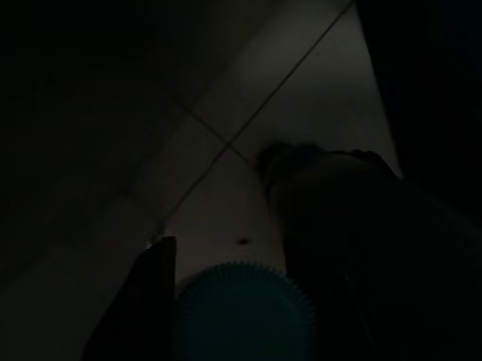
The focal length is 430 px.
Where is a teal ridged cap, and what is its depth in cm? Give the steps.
Pixel: (243, 344)
Opposite edges: (171, 343), (313, 349)
Apparent span = √((313 - 171)² + (349 - 343)²) = 142 px
Real span ≈ 2.6 cm
Depth = focal length × real span / apparent span = 430 × 2.6 / 142 = 7.9 cm
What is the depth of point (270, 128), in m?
0.617
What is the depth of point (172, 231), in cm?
64.8
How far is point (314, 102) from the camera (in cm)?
60.8
